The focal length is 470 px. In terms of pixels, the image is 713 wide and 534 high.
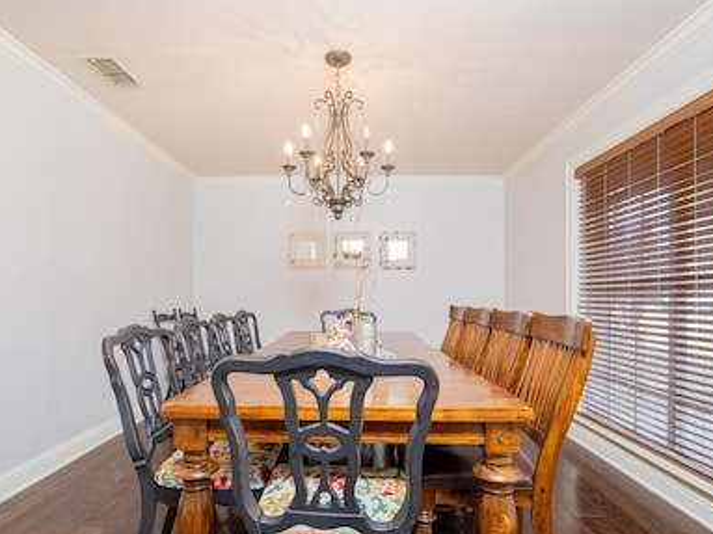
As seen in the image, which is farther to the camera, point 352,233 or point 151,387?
point 352,233

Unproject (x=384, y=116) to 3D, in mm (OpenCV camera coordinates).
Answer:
(207, -1112, 3542)

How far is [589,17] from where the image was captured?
2.31 metres

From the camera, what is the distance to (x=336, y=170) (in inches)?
111

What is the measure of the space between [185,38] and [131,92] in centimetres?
91

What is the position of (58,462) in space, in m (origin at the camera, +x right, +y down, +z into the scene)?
(-1.82, 1.20, 2.78)

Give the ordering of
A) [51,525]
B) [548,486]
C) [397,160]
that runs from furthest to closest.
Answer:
[397,160] → [51,525] → [548,486]

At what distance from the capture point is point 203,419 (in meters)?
1.36

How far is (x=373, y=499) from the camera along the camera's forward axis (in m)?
1.31

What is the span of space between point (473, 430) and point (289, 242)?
4.13 metres

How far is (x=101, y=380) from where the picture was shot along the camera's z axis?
334 cm

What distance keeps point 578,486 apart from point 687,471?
0.56m

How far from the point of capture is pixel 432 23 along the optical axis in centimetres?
233

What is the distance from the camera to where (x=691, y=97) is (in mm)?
2370

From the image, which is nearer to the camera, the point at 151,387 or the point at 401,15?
the point at 151,387

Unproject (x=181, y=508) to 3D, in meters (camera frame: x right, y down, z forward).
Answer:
(-0.53, 0.74, 1.37)

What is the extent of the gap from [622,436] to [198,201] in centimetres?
460

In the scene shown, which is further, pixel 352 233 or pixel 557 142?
pixel 352 233

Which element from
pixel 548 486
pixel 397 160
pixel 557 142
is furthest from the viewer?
pixel 397 160

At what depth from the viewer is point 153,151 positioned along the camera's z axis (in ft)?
13.9

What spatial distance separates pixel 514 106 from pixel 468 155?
117 cm

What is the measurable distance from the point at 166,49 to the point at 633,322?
311 centimetres

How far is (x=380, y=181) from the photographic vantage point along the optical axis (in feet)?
17.2
